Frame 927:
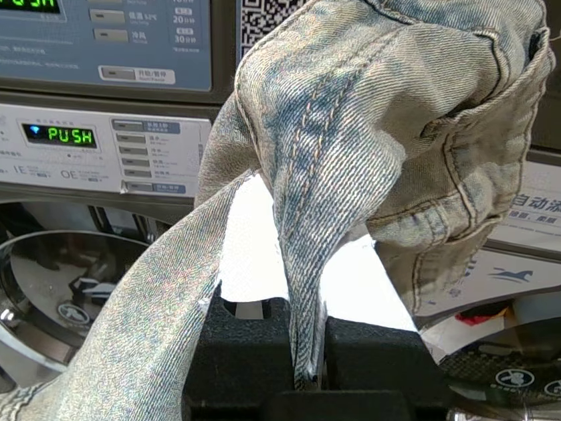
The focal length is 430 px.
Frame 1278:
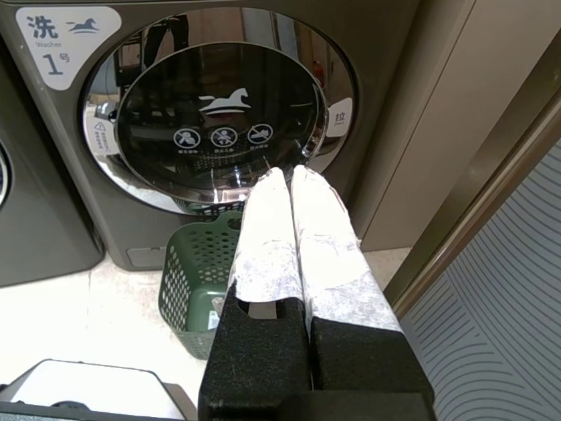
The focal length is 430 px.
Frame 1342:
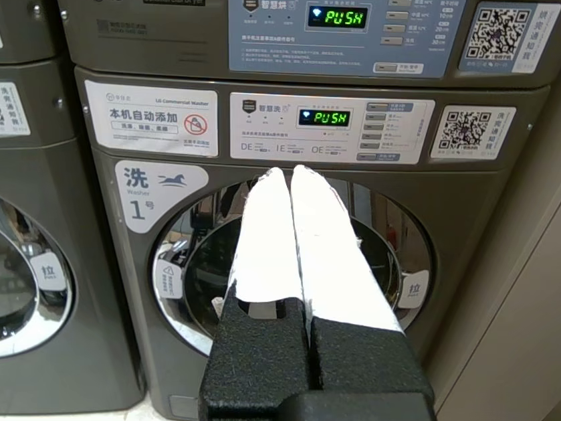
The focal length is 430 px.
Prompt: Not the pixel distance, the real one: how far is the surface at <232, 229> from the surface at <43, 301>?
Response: Around 455 mm.

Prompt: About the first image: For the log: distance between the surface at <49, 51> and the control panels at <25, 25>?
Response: Around 25 mm.

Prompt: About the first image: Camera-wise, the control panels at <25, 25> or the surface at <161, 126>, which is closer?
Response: The control panels at <25, 25>.

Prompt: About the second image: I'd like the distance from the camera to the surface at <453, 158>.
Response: Around 1017 mm.

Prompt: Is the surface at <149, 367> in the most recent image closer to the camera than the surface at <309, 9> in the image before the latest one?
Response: No.

